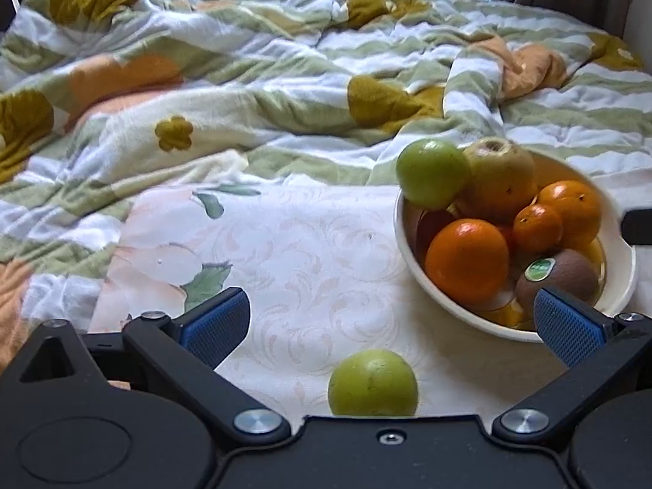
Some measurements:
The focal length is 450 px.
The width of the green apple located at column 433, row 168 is 4.9 cm.
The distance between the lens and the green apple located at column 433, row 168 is 31.3 cm.
